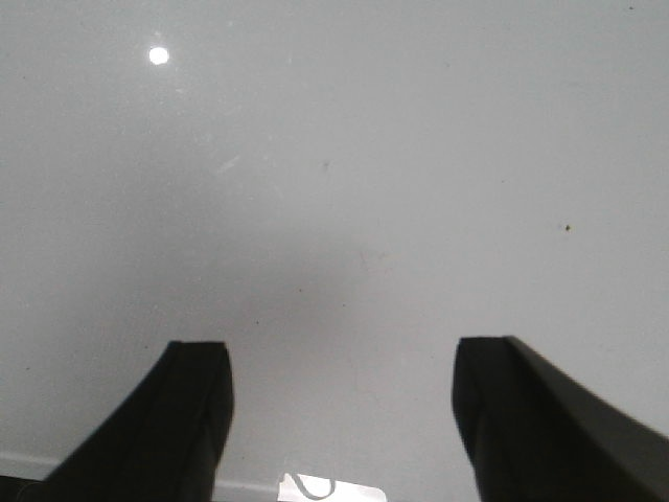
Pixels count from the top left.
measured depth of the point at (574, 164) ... 32.2 cm.
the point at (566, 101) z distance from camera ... 33.2 cm.
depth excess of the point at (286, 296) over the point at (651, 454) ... 20.7 cm.
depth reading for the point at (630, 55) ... 34.9 cm.
